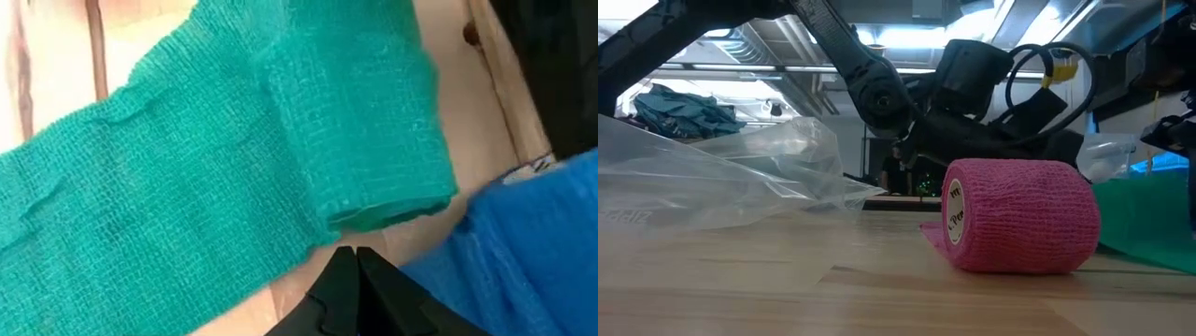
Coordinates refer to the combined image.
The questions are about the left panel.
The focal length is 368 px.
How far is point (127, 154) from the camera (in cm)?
13.9
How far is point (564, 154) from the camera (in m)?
0.11
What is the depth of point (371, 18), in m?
0.10
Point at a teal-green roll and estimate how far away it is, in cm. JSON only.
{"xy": [359, 135], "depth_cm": 9.9}
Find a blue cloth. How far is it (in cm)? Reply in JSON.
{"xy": [573, 227], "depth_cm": 8.7}
